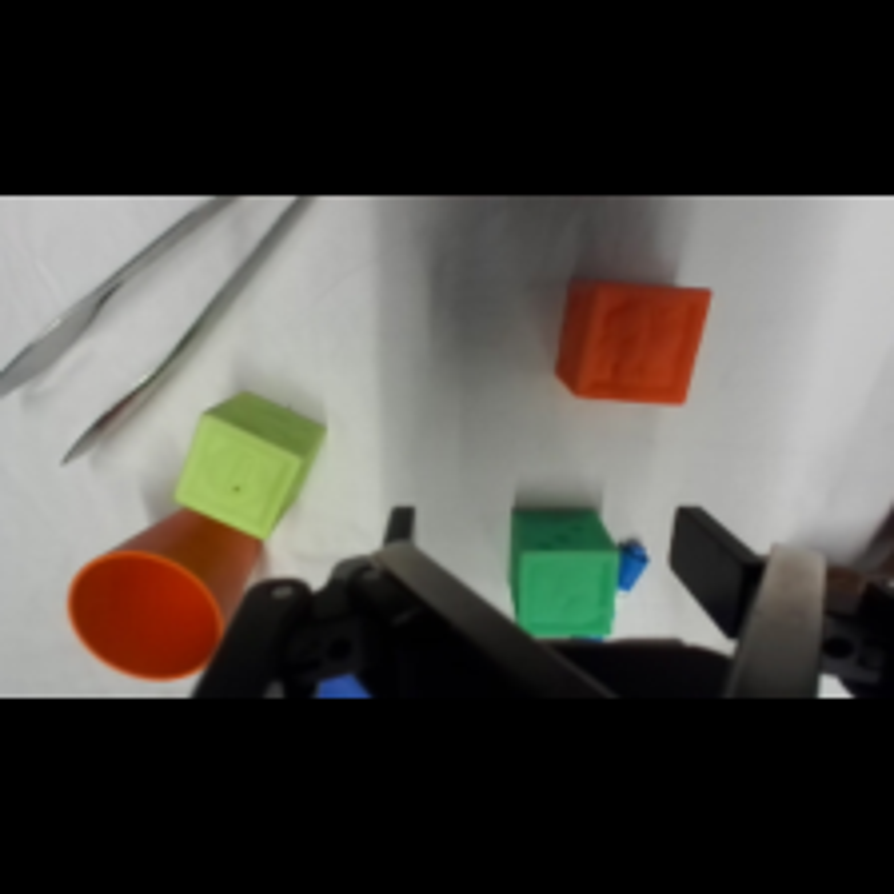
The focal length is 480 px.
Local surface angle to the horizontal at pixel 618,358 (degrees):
5 deg
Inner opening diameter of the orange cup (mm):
72mm
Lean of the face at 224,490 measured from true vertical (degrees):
85 deg
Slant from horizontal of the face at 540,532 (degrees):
87 deg
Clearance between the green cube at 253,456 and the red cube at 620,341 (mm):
135mm
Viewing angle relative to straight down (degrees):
17 deg
